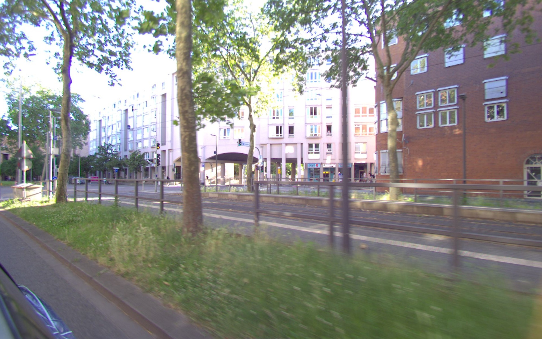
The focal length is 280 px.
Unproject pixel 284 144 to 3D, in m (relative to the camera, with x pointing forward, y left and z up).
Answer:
(43.89, -2.76, 3.62)

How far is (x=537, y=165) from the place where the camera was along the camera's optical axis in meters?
21.4

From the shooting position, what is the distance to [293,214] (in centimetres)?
1056

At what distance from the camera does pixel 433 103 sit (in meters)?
25.2

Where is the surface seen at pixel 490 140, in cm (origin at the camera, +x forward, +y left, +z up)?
(2247, -1783, 217)

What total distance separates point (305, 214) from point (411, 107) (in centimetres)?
2122

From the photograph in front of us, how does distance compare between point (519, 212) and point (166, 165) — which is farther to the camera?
point (166, 165)

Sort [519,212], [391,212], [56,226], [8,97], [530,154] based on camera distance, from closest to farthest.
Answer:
[56,226]
[519,212]
[391,212]
[530,154]
[8,97]

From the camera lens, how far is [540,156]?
21.3 metres

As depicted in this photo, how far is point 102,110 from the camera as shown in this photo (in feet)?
258

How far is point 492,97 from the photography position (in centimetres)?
2242

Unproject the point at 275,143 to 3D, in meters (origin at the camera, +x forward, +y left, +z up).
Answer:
(44.19, -1.43, 3.76)

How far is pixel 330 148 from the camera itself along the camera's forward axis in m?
46.1

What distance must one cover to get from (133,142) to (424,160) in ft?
193

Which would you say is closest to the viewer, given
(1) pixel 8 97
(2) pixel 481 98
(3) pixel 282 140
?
(2) pixel 481 98

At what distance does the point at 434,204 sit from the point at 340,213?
147 inches

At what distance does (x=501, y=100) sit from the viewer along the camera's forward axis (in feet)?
72.1

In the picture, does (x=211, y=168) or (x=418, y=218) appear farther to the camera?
(x=211, y=168)

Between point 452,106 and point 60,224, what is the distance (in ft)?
91.6

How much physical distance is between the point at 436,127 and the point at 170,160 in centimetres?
4326

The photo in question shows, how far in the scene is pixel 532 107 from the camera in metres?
20.9

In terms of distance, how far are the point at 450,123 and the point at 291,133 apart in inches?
975
